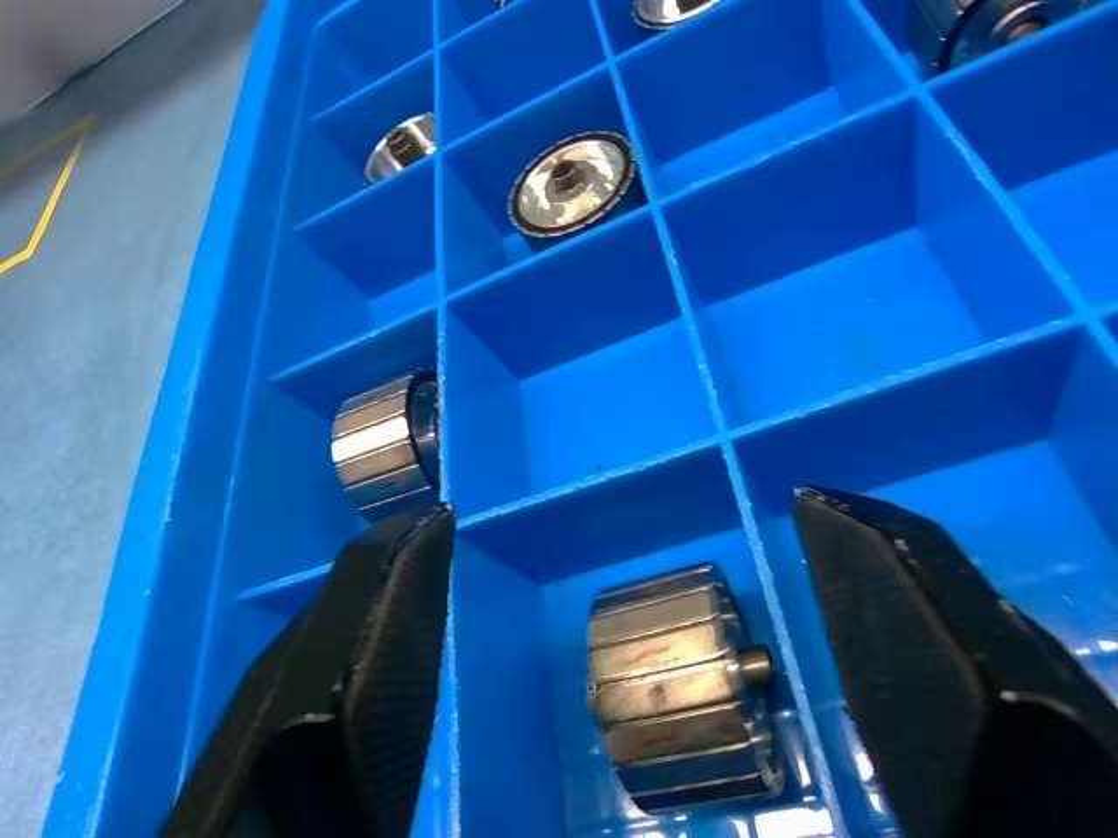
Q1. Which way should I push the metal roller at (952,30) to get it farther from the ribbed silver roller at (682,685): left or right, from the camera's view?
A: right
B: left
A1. A

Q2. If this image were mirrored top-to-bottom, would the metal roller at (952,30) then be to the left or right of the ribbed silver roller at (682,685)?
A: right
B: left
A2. A

